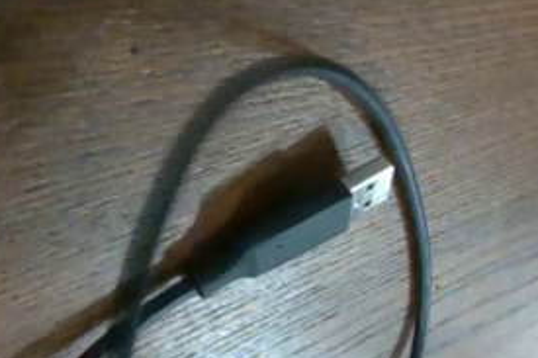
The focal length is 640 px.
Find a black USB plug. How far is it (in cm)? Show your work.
Position in the image: (308, 220)
Endpoints: (279, 203), (305, 253)
Apparent span = sqrt((305 - 279)^2 + (253 - 203)^2) = 56 px
Actual span: about 1.3 cm
Depth = focal length * actual span / apparent span = 640 * 1.3 / 56 = 14.9 cm
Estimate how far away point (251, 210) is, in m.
0.136
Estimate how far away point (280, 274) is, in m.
0.149
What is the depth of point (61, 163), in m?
0.106
